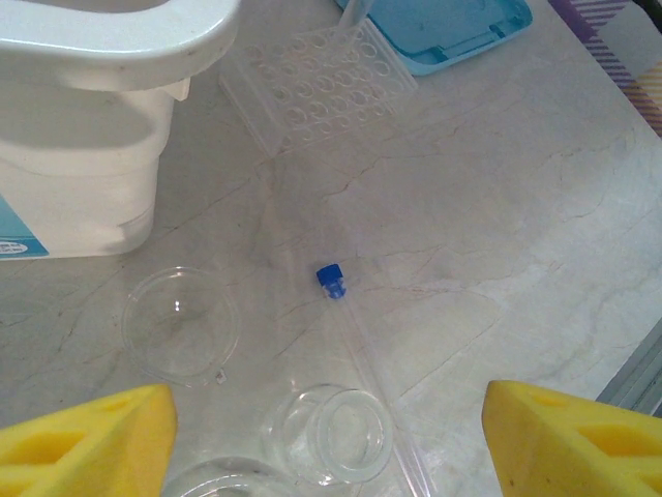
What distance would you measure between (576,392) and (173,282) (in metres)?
0.300

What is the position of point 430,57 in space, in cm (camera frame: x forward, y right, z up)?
(39.3, 10.3, 18.7)

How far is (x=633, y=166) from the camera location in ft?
1.489

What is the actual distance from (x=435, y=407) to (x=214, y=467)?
13.9 centimetres

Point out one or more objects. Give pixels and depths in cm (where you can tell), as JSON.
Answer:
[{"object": "worktop", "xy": [497, 207], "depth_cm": 35.0}, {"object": "clear rack", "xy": [317, 88]}, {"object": "glass dish", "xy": [181, 324]}]

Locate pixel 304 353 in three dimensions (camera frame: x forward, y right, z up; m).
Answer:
(0.245, -0.012, -0.062)

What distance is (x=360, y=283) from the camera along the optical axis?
10.89 inches

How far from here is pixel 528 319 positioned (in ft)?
1.034

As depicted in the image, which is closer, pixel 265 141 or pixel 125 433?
pixel 125 433

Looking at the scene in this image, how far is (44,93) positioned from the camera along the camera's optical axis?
0.097 meters

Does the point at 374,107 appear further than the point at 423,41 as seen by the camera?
No

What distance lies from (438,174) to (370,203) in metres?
0.076

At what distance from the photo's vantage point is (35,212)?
0.158 meters

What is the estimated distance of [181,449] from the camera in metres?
0.204

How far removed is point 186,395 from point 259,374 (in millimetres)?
40

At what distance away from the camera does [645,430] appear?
0.220ft

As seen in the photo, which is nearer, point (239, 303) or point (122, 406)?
point (122, 406)

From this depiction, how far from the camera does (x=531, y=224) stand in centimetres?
35.8
